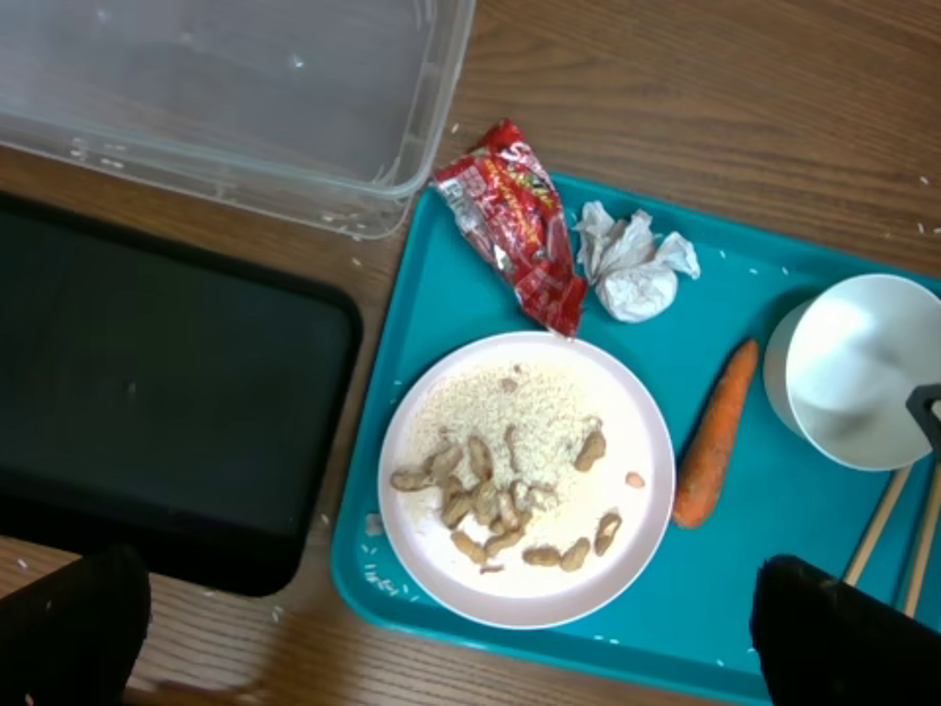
<question>Splitting the picture with one vertical line so the carrot and the red wrapper land on different sides, which side gets the red wrapper: left or right?</question>
<answer>Left</answer>
<question>Which direction, left or right, would the carrot travel in this view if relocated to the gripper's other side?</question>
<answer>Left</answer>
